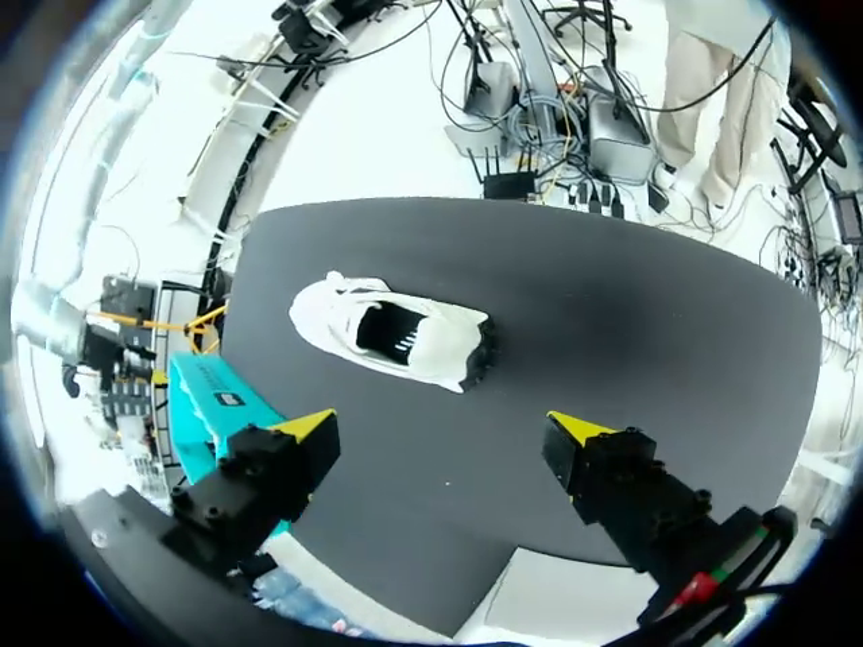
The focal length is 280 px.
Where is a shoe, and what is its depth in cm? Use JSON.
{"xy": [402, 336], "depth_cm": 31.4}
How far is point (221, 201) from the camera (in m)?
2.247
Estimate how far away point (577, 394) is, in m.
0.261
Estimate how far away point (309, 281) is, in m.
0.452
